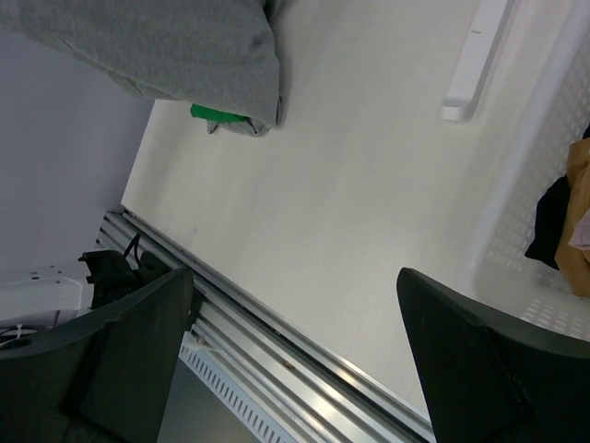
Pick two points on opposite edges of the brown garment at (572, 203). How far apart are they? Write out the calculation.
True size: about 12.1 cm
Endpoints: (572, 145), (572, 290)
Size in pixels = 290 - 145 = 145 px
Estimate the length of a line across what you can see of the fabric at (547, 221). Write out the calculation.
True size: about 6.8 cm
Endpoints: (541, 260), (554, 182)
Size in pixels = sqrt((554 - 541)^2 + (260 - 182)^2) = 79 px
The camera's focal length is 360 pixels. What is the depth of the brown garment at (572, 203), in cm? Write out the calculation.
Distance from the camera = focal length * true size / size in pixels = 360 * 12.1 / 145 = 30.0 cm
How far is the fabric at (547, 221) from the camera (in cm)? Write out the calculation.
Distance from the camera = focal length * true size / size in pixels = 360 * 6.8 / 79 = 31.0 cm
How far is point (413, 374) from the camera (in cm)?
38.8
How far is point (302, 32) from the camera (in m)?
0.559
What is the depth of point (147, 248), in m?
0.725
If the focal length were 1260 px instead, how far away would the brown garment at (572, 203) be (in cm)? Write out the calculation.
Distance from the camera = focal length * true size / size in pixels = 1260 * 12.1 / 145 = 105.1 cm
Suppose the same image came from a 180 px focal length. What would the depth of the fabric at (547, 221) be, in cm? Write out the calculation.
Distance from the camera = focal length * true size / size in pixels = 180 * 6.8 / 79 = 15.5 cm
